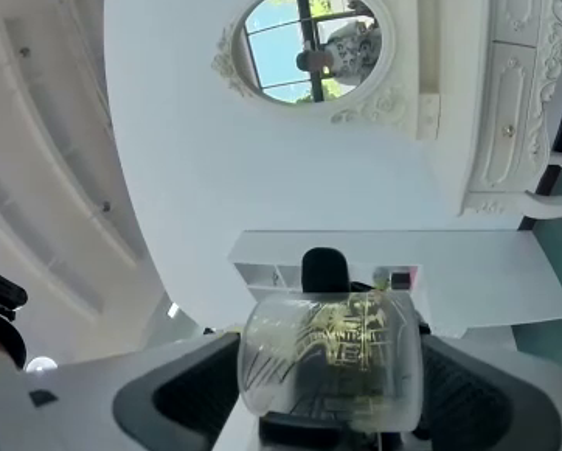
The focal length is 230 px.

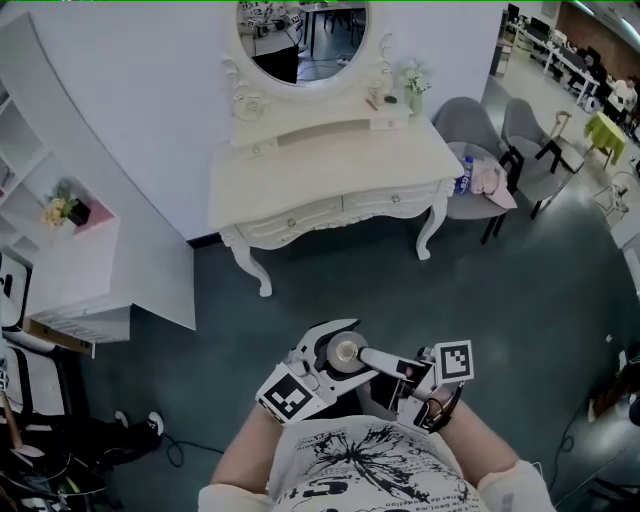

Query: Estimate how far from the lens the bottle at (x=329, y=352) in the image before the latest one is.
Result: 7.4 centimetres.
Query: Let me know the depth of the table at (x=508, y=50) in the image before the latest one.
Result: 28.0 centimetres.
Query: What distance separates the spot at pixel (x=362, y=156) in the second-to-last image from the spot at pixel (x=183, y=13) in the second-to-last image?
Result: 103.5 centimetres.
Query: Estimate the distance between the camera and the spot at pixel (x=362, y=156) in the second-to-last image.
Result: 104.0 centimetres.
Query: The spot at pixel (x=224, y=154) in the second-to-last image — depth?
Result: 127.2 centimetres.
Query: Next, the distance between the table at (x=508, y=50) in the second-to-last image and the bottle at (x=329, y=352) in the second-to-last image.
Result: 65.3 centimetres.
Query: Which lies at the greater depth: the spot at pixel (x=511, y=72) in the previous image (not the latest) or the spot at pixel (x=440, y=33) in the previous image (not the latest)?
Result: The spot at pixel (x=440, y=33) in the previous image (not the latest).
